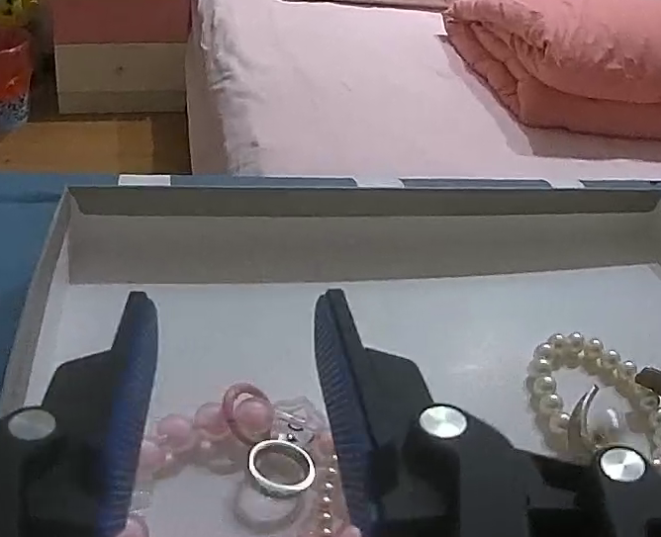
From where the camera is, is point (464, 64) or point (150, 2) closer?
point (464, 64)

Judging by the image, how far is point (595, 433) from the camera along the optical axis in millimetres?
214

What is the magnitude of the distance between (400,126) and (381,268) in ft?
2.81

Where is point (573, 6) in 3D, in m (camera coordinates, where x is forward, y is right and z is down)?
(1.140, 0.539, -0.528)

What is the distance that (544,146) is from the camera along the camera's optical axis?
3.672 ft

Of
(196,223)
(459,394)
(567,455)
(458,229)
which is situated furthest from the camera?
(458,229)

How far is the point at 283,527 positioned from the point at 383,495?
0.11 m

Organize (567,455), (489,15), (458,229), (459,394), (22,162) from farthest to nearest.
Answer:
1. (22,162)
2. (489,15)
3. (458,229)
4. (459,394)
5. (567,455)

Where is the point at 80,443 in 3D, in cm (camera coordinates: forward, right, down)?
(7.3, -3.2, 2.4)

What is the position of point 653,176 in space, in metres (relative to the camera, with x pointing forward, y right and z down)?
(1.090, 0.654, -0.154)

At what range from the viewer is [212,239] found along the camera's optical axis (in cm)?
26.0

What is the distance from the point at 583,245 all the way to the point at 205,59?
4.053 ft

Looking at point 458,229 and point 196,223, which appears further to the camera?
point 458,229

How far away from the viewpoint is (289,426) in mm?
200

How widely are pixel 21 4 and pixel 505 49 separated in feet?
4.76

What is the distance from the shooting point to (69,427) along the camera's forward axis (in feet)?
0.25

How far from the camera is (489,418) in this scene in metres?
0.22

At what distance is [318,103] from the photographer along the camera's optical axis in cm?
111.4

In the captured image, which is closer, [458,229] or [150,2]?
[458,229]

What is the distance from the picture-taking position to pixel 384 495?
0.07m

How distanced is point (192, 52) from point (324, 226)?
1.50 meters

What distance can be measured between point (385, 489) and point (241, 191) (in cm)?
19.9

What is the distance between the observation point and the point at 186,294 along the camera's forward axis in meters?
0.25
